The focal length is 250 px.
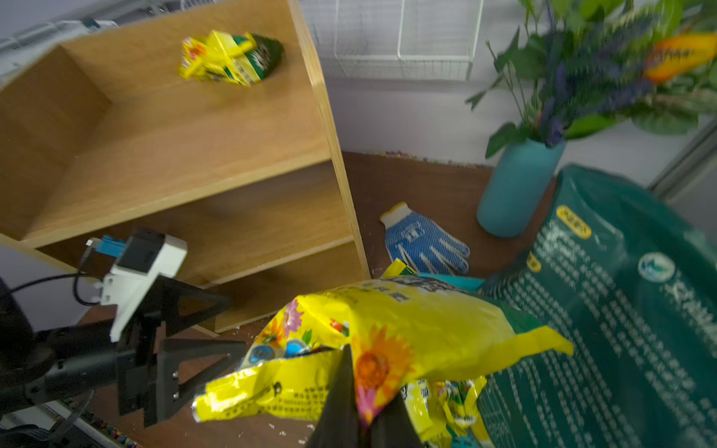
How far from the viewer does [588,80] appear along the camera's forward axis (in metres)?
0.27

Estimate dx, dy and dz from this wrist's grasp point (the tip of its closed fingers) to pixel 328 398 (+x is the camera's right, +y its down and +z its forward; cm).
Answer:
(-0.9, -0.2, -2.3)

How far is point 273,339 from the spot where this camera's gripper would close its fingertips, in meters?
0.04

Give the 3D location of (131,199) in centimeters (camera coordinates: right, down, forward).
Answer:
(-22.7, -1.9, 25.1)

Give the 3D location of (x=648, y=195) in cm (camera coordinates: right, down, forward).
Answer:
(22.7, -1.8, 19.6)

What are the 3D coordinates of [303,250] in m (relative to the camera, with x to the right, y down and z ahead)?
(-0.081, 0.042, 0.368)

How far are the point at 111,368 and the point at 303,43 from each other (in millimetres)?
315

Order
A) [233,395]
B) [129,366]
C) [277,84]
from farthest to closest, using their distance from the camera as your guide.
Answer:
[277,84] → [129,366] → [233,395]

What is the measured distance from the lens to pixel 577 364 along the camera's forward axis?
0.680ft

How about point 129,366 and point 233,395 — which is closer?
point 233,395

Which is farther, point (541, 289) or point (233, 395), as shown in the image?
point (541, 289)

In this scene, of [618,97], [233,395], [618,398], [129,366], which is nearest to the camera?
[233,395]

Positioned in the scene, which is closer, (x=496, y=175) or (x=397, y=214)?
(x=496, y=175)

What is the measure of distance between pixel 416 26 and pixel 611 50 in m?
0.36

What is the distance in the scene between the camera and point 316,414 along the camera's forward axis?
3.67 inches

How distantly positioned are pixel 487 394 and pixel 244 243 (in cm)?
37.4

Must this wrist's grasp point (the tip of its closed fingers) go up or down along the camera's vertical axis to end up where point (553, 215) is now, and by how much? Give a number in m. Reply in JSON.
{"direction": "up", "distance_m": 0.055}

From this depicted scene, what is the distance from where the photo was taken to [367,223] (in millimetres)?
599

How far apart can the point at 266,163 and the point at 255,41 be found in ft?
0.55

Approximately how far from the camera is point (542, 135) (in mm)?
348

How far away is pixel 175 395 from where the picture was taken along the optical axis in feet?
0.74

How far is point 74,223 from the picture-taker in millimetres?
241

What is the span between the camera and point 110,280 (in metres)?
0.23

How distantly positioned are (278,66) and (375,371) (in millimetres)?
427

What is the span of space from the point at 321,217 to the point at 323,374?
313mm

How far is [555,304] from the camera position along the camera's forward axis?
229mm

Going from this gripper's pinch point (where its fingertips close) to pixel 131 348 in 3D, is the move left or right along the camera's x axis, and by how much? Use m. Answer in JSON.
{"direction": "left", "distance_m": 0.201}
